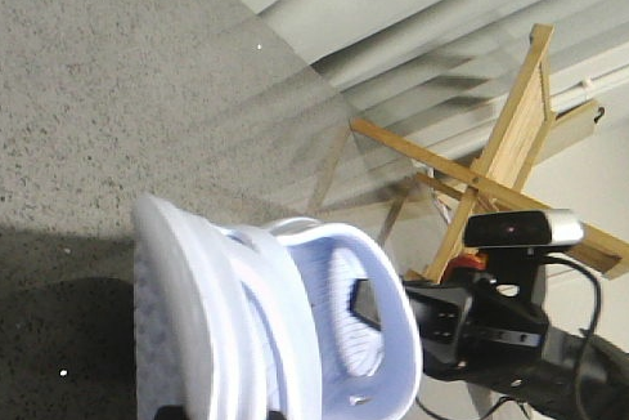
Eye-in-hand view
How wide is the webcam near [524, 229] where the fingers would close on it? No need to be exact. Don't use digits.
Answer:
Twenty-five millimetres
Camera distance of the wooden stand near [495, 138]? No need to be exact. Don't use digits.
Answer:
Eight hundred twenty-three millimetres
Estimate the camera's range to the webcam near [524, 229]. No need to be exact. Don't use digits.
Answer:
Four hundred eighteen millimetres
